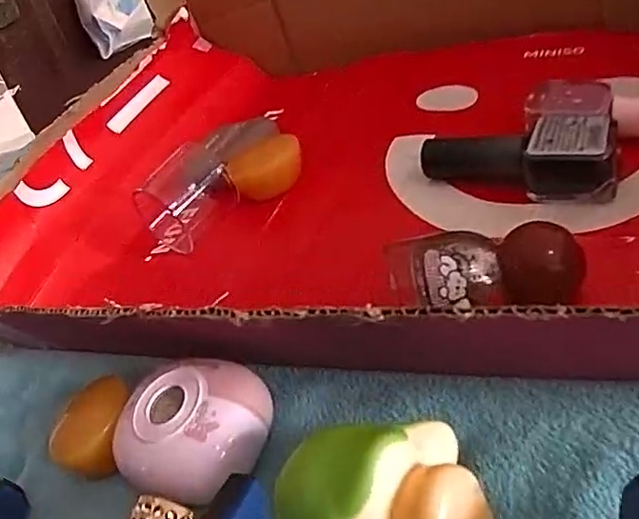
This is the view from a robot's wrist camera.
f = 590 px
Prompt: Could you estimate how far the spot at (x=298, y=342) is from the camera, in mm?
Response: 158 millimeters

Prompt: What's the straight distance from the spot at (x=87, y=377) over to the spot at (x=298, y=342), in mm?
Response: 123 millimeters

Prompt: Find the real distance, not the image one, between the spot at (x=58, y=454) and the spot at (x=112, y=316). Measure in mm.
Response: 54 millimeters

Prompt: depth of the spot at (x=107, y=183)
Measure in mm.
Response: 324 millimeters

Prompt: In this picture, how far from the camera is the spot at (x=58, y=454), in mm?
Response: 180 millimeters

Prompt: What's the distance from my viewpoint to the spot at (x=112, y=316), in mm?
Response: 178 millimeters

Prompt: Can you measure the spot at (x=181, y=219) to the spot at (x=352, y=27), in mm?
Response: 182 millimeters

